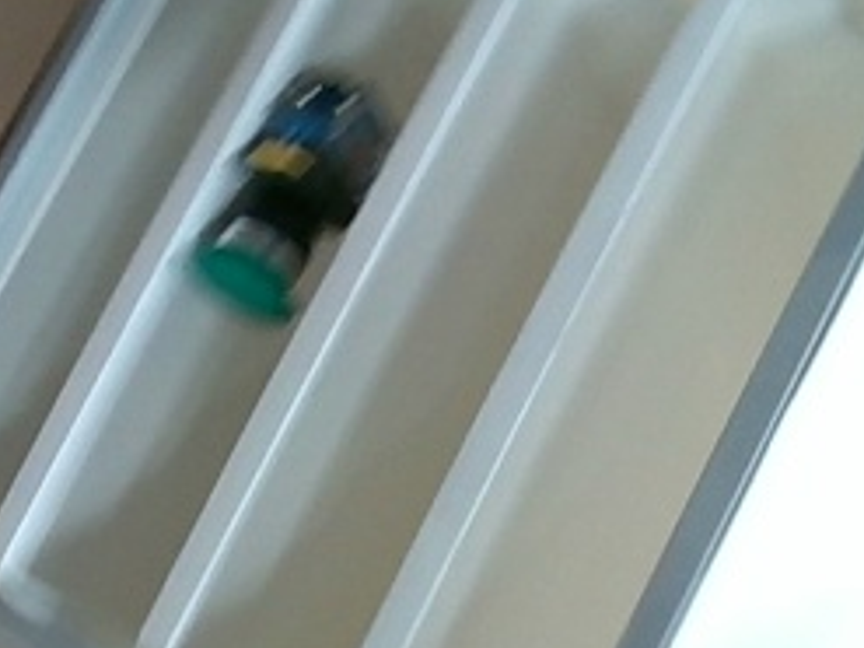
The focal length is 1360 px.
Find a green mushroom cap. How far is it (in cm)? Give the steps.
Location: (278, 211)
Edge pixels: (223, 298), (361, 87)
Apparent size = √((361 − 223)² + (298 − 87)²) = 252 px
True size ≈ 8.1 cm
Distance from the camera = focal length × true size ÷ apparent size = 1360 × 8.1 ÷ 252 = 43.7 cm
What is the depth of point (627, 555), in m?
0.352
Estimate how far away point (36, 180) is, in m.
0.464
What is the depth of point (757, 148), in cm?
36.8
